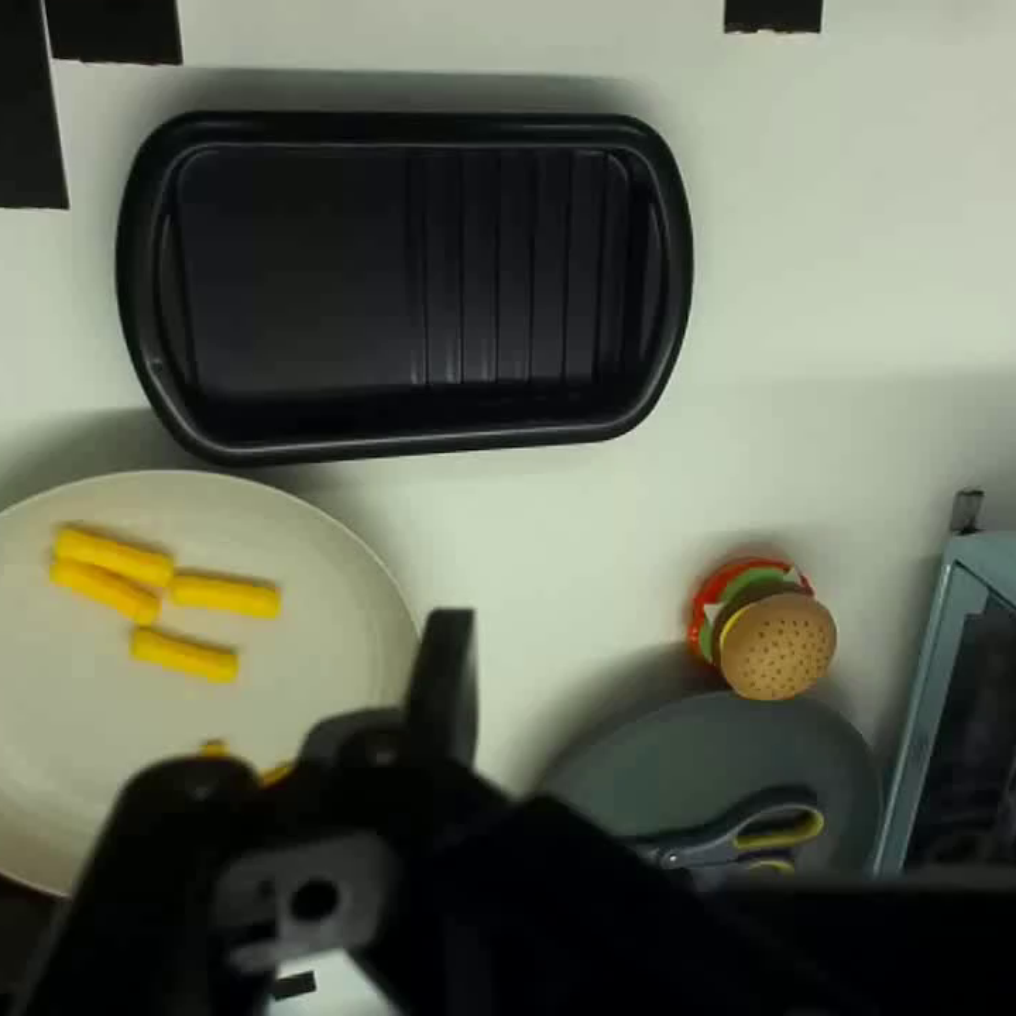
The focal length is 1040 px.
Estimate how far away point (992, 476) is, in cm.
61.6
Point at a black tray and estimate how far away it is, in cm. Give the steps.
Position in the image: (405, 277)
Endpoints: (117, 289), (690, 289)
Size in the image = 690 − 117 = 573 px
Physical size ≈ 25.4 cm
Distance from the camera = focal length × physical size ÷ size in the image = 1040 × 25.4 ÷ 573 = 46.1 cm
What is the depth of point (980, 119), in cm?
52.0
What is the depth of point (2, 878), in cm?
52.3
